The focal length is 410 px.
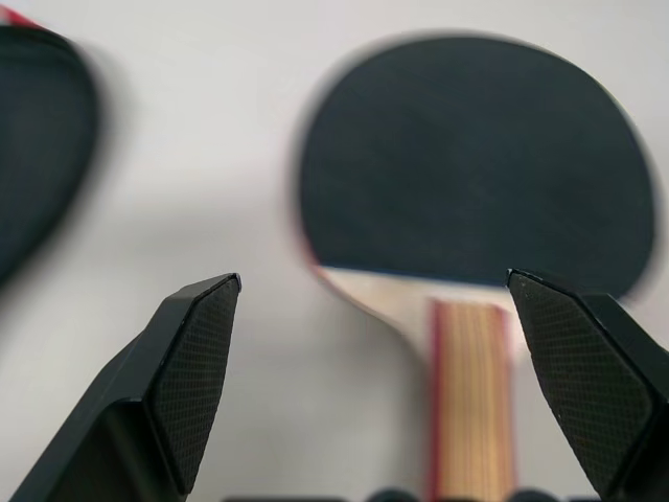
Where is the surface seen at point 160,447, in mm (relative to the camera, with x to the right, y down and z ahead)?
(-26, 30, 63)

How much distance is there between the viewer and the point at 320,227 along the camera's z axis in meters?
0.163

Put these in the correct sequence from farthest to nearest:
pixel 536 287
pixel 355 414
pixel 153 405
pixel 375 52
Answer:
pixel 375 52, pixel 355 414, pixel 536 287, pixel 153 405

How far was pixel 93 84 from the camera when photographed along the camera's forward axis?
8.63 inches

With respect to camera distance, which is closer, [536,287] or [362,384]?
[536,287]

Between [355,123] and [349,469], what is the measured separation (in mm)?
140

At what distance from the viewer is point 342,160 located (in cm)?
17.7

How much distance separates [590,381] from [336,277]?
0.307 ft

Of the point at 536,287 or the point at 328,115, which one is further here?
the point at 328,115

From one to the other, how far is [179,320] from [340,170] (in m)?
0.116

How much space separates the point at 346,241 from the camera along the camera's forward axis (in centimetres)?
16.1

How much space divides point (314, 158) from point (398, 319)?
7.8cm

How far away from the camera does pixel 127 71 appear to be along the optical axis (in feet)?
0.750

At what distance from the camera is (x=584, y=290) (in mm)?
82

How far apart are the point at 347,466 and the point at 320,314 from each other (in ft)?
0.180

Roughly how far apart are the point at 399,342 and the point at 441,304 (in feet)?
0.075

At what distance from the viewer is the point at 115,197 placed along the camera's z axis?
0.628ft

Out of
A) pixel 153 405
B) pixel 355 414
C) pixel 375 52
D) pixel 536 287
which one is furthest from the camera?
pixel 375 52

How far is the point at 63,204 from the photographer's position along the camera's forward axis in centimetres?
18.8

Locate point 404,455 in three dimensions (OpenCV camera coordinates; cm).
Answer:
(2.6, 7.1, 14.1)

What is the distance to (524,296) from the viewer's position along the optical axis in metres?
0.100

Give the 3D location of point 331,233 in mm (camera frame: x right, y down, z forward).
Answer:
(1, -7, 162)

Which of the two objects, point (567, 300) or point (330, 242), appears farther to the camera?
point (330, 242)
